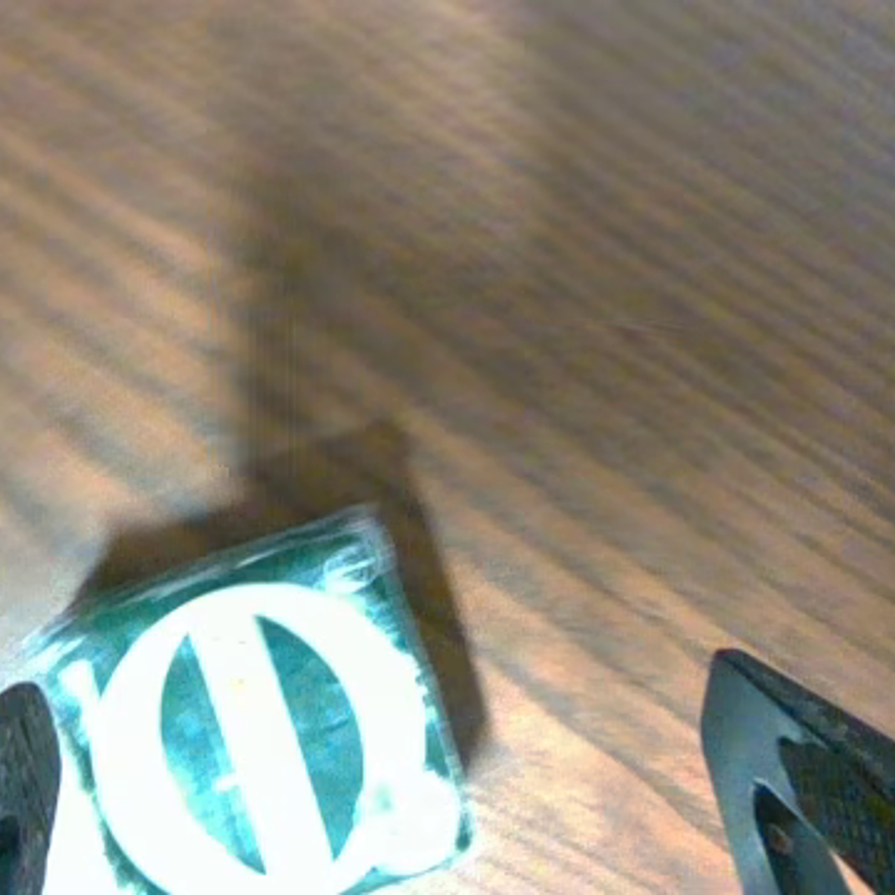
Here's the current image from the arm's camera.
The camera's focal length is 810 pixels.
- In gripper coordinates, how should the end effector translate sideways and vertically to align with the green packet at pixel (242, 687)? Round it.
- 2 cm to the left, 2 cm down
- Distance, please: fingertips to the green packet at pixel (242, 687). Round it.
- 4 cm
